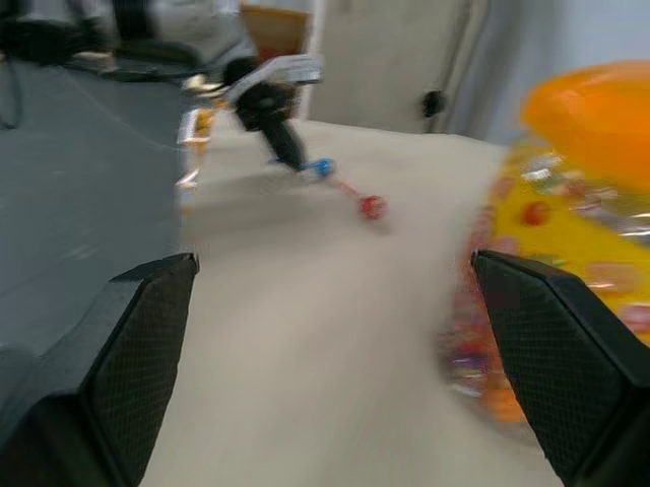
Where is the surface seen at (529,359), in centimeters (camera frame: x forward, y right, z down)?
(7.7, 4.1, 2.3)

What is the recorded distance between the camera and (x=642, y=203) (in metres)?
0.175

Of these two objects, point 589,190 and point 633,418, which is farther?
point 589,190

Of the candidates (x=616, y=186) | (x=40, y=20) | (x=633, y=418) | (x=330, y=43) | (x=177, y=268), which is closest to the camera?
(x=633, y=418)

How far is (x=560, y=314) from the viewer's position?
0.225 feet

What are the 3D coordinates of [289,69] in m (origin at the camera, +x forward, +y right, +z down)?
(0.387, -0.028, -0.167)

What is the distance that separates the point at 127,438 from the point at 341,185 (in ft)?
1.458

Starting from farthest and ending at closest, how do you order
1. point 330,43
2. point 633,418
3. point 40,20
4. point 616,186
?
point 330,43 > point 40,20 > point 616,186 > point 633,418

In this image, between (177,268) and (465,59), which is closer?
(177,268)

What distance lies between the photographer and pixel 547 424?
0.073 metres

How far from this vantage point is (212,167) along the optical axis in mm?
491

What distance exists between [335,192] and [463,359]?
256mm

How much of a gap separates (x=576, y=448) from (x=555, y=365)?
0.014 metres

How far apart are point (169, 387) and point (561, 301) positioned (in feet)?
0.248

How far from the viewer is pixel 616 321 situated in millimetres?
65

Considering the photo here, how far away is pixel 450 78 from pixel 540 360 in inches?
39.65

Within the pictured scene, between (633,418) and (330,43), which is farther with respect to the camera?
(330,43)

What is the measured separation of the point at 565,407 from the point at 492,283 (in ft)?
0.110

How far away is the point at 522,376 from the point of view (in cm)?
8.0

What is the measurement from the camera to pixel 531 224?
214 millimetres

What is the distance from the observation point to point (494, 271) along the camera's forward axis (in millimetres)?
95

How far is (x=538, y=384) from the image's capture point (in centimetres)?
7.5

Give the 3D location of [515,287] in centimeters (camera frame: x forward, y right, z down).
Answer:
(8.4, 4.1, 1.0)
